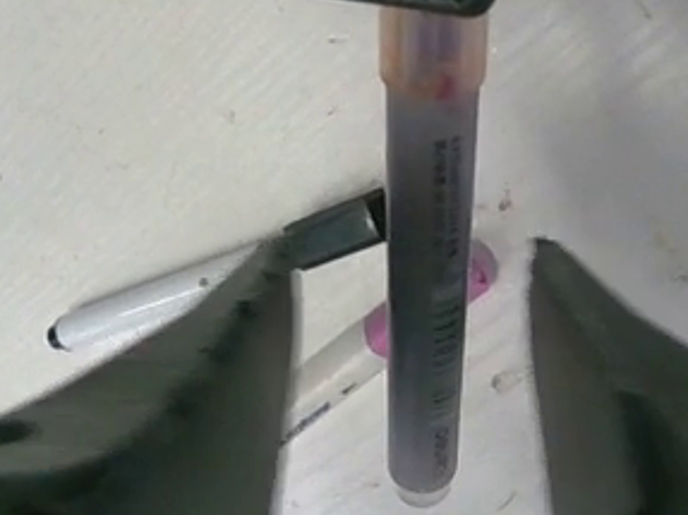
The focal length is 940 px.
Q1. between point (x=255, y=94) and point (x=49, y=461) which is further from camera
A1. point (x=255, y=94)

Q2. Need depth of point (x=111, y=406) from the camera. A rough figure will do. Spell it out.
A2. three inches

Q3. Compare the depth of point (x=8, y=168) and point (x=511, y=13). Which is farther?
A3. point (x=8, y=168)

